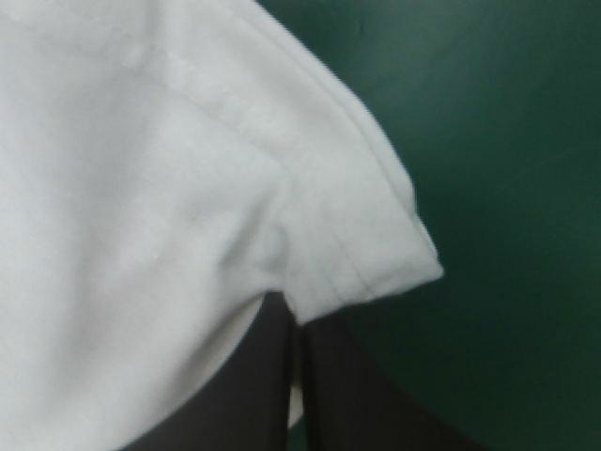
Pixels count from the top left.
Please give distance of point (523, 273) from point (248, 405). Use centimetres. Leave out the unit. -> 7.3
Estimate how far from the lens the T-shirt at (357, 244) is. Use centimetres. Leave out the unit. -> 10.4
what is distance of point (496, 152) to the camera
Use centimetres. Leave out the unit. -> 9.7
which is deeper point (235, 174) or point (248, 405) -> point (235, 174)
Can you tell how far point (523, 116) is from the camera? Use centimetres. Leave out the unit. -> 9.4
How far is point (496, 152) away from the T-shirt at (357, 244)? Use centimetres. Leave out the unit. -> 3.5
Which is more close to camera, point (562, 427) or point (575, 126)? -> point (575, 126)
